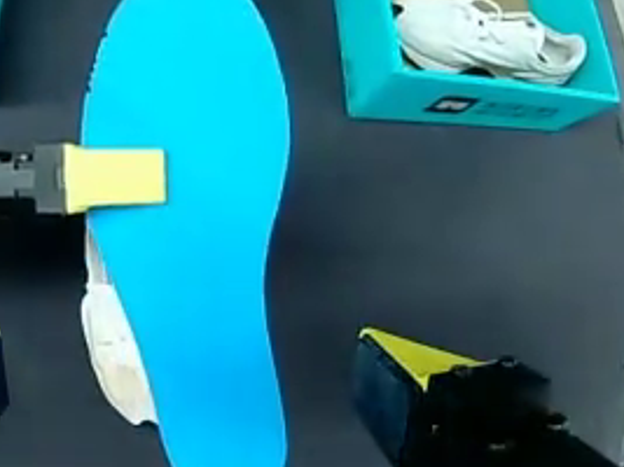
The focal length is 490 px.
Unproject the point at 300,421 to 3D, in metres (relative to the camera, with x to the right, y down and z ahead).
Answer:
(-0.004, 0.216, 0.540)

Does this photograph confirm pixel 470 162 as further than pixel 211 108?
Yes

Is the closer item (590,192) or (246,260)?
(246,260)

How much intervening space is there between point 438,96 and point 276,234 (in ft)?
0.772

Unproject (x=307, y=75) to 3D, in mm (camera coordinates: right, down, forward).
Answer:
(-1, -188, 572)

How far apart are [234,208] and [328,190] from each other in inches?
14.82

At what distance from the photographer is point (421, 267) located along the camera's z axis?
1.963 feet

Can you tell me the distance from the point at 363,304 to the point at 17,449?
0.427 metres

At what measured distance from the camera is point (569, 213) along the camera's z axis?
0.688 meters

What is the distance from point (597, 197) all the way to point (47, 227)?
0.795 metres

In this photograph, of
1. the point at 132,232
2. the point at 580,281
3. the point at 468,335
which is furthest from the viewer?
the point at 580,281

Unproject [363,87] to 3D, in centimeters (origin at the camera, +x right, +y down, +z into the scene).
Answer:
(6.1, -15.8, 52.7)

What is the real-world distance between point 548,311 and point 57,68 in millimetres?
732

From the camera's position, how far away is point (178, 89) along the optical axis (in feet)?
0.615

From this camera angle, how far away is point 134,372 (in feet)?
1.392

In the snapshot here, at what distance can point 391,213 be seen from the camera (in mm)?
591

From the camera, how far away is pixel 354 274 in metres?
0.570

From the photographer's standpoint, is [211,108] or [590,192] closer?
[211,108]

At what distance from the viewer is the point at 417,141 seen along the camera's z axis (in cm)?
61.0

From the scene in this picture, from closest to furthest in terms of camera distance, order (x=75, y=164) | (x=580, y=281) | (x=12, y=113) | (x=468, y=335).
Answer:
(x=75, y=164), (x=12, y=113), (x=468, y=335), (x=580, y=281)

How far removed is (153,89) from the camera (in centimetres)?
18.5

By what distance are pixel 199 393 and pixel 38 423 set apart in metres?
0.373

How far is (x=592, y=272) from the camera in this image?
698 mm
